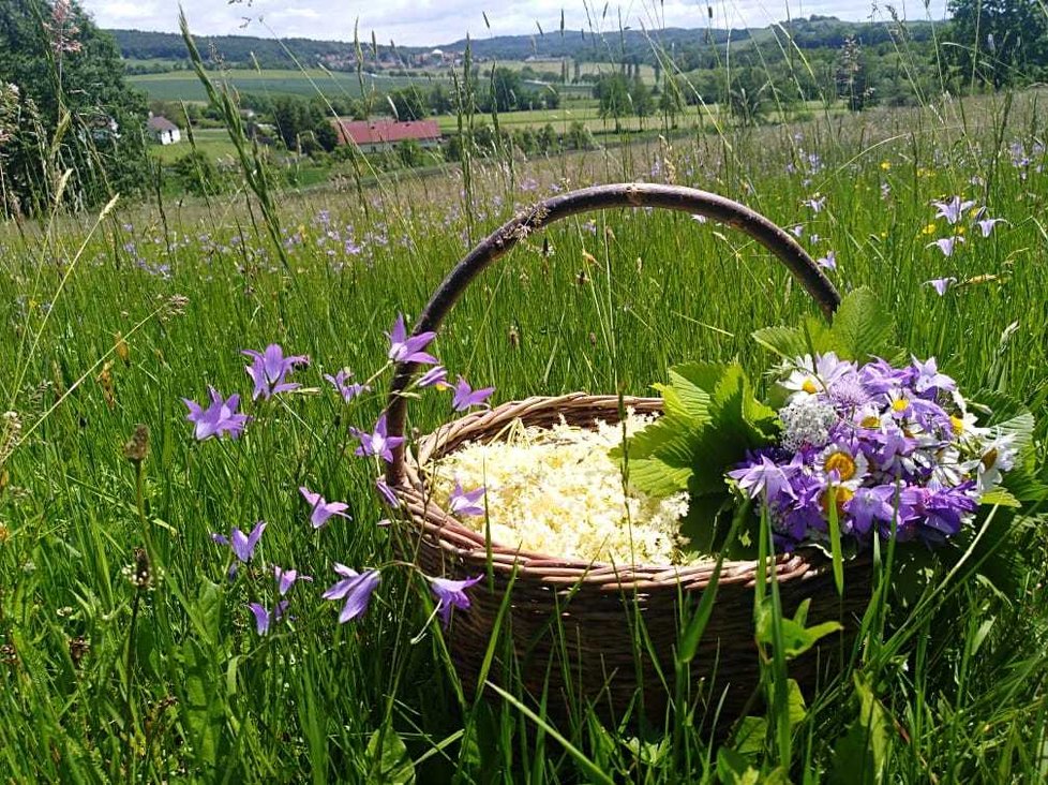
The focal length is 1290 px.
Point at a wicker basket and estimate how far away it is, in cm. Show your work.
Pixel: (597, 595)
Opposite edges: (537, 205), (648, 711)
Size in pixels = sqrt((648 - 537)^2 + (711 - 205)^2) = 518 px
Actual size: about 37.7 cm
Distance = focal length * actual size / size in pixels = 1290 * 37.7 / 518 = 93.9 cm
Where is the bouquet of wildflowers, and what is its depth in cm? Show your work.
Pixel: (832, 444)
Opposite edges: (616, 454), (1031, 444)
Size in pixels = sqrt((1031 - 616)^2 + (454 - 444)^2) = 415 px
Actual size: about 31.6 cm
Distance = focal length * actual size / size in pixels = 1290 * 31.6 / 415 = 98.2 cm
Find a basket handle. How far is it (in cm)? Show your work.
Pixel: (572, 208)
Opposite edges: (415, 324), (752, 211)
Size in pixels = sqrt((752 - 415)^2 + (324 - 211)^2) = 355 px
Actual size: about 29.1 cm
Distance = focal length * actual size / size in pixels = 1290 * 29.1 / 355 = 105.7 cm
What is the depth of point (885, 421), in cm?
94.7
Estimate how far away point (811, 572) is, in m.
0.92
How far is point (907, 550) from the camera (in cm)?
95.6
